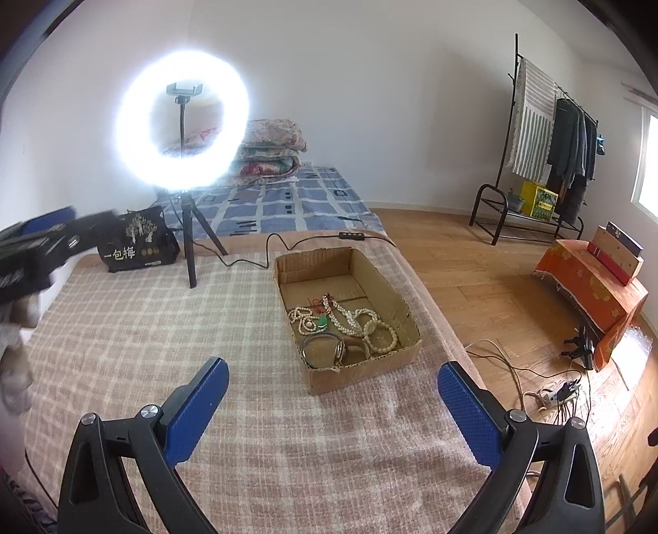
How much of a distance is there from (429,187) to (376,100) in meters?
0.788

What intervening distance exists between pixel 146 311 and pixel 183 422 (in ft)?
1.512

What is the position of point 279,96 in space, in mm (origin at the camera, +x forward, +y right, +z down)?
(1242, -322, -1187)

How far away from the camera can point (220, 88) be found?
29.7 centimetres

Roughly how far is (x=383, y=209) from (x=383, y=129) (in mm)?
606

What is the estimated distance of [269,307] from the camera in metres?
0.445

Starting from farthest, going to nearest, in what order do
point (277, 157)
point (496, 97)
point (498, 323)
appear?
point (496, 97) → point (277, 157) → point (498, 323)

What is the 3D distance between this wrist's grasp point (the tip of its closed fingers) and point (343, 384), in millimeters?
210

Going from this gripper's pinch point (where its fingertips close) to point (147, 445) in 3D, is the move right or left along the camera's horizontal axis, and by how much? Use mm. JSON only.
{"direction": "left", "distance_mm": 53}

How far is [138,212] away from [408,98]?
1.713 m

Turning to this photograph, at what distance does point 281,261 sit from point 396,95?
1.583 meters

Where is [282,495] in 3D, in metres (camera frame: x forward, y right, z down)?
(0.202, -0.053, 0.229)

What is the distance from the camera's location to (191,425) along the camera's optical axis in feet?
0.231

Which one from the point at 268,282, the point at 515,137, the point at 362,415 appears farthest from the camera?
the point at 515,137

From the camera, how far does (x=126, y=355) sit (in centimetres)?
31.6

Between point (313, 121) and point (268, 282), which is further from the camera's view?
point (313, 121)

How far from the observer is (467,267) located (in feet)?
4.069

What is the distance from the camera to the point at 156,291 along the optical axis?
1.492 feet

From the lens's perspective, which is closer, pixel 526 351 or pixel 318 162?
pixel 526 351

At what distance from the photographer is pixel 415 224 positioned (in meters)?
1.637

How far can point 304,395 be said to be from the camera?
12.32 inches

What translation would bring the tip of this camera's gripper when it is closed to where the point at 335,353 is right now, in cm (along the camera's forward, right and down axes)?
(21.2, 0.5, 5.7)

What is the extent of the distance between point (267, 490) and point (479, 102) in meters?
2.321

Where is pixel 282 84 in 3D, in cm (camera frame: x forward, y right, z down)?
(119.4, -30.2, -125.3)

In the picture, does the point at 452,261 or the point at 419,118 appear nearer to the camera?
the point at 452,261

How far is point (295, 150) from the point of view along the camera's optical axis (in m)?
1.090

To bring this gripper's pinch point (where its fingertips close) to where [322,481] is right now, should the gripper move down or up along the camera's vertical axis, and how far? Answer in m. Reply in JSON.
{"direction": "down", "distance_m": 0.182}
